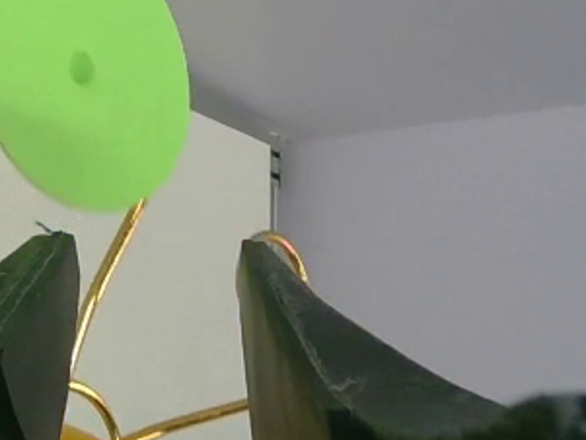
Prompt: For this image, determine the depth of point (86, 419). Report lengths in cm.
Response: 65.6

Prompt: What is the Euclidean distance between point (86, 419) and point (117, 8), in cm?
Response: 52.9

Prompt: What's the depth to point (117, 8), in cm?
Response: 19.8

Prompt: Can you tell how far point (125, 357) is from the camera, in cm?
Response: 71.2

Prompt: Report the depth value at point (386, 400). Report lengths in cm.
Response: 7.6

Prompt: Checking: how far is point (542, 12) from my camera right now, in cm?
Response: 66.2

